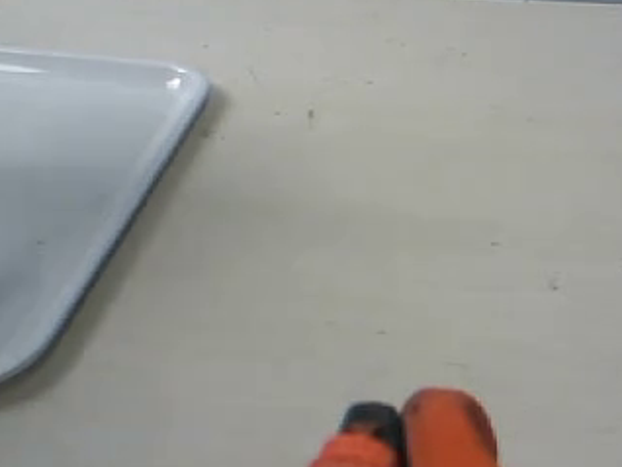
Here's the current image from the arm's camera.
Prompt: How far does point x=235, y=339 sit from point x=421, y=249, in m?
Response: 0.095 meters

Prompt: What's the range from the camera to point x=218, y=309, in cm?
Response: 39.0 centimeters

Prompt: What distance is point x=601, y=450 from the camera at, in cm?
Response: 33.6 centimeters

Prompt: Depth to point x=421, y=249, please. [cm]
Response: 42.1 centimeters

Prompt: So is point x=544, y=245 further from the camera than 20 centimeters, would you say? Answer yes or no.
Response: yes

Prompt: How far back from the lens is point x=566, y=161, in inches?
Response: 18.8 inches

